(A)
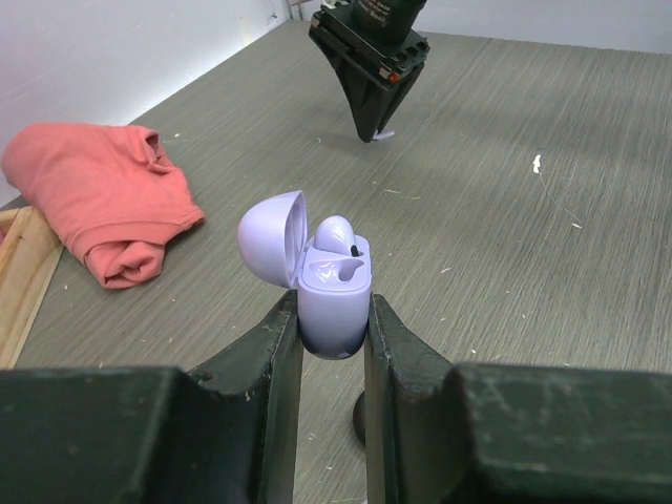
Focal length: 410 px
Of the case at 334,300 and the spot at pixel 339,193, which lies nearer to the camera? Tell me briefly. It's the case at 334,300.
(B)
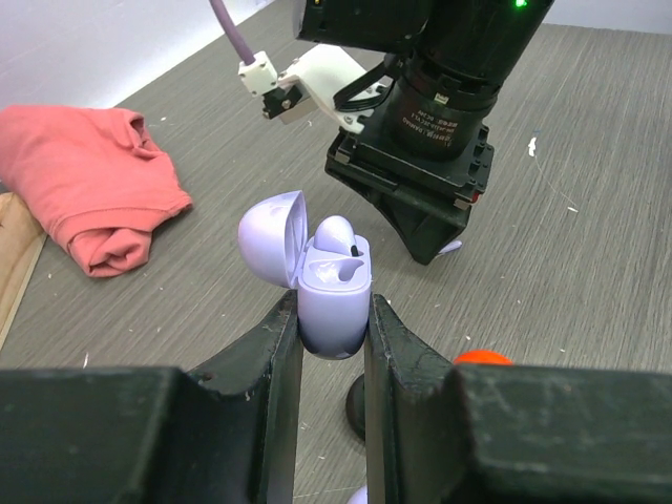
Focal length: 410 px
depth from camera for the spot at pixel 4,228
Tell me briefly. About 36.9 cm.
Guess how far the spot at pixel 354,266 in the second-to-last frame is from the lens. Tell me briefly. About 12.4 cm from the camera.
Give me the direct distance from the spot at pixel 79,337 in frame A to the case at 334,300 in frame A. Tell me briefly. Around 33.8 cm.
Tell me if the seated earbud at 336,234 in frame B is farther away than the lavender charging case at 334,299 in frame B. Yes.
